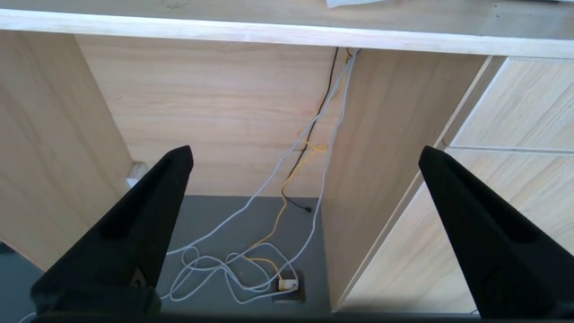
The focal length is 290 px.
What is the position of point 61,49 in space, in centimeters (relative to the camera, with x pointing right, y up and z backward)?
(-56.2, 28.5, -74.7)

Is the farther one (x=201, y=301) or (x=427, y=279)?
(x=201, y=301)

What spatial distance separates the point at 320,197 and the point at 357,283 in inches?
20.43

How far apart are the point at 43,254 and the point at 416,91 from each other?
0.892 meters

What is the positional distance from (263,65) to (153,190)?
2.634 feet

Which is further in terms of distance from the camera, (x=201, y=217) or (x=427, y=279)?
(x=201, y=217)

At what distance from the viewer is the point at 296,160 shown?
3.669ft

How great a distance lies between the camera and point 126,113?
968 mm

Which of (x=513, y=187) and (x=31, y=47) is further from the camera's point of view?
(x=31, y=47)

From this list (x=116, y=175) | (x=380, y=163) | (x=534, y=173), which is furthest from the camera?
(x=116, y=175)

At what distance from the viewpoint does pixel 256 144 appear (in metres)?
1.062

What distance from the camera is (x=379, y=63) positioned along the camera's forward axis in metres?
0.656

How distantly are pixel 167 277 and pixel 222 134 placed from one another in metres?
0.560

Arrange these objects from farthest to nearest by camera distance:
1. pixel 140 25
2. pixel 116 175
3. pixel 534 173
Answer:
pixel 116 175 > pixel 534 173 > pixel 140 25

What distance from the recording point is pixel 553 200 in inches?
18.67

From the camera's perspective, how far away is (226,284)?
106.1 cm

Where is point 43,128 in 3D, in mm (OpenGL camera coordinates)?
(-567, 84, -699)

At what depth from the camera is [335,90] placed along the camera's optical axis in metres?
0.879

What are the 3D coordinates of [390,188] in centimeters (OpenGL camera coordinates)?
(19.1, -4.4, -57.1)

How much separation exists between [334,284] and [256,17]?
3.008ft

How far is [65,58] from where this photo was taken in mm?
759

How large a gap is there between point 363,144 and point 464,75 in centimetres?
38.3

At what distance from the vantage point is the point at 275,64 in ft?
2.753
